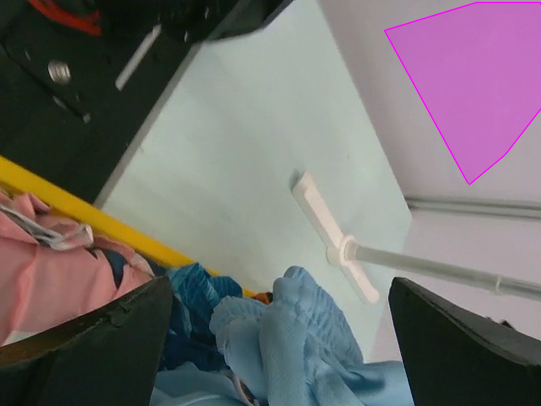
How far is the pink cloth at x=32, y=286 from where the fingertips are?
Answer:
About 16 centimeters
